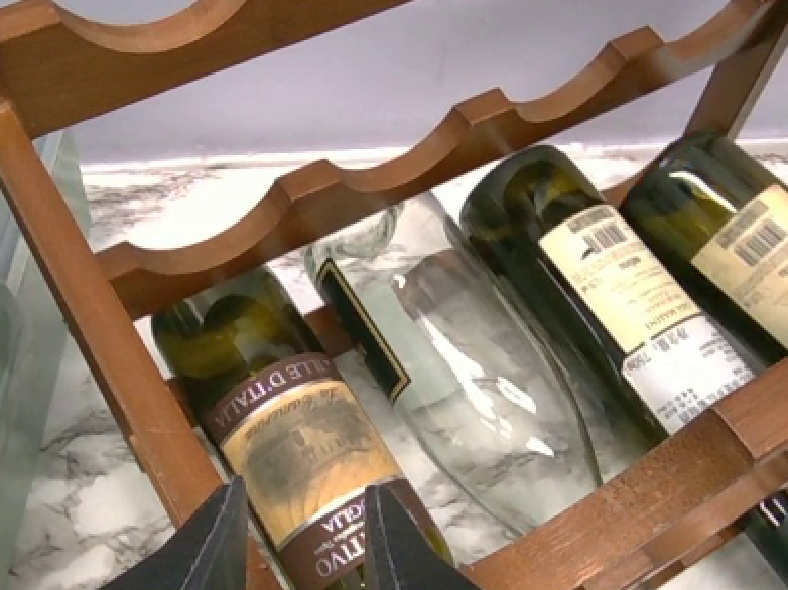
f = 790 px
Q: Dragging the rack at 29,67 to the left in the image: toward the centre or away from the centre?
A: away from the centre
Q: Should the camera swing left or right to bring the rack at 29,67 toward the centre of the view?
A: left
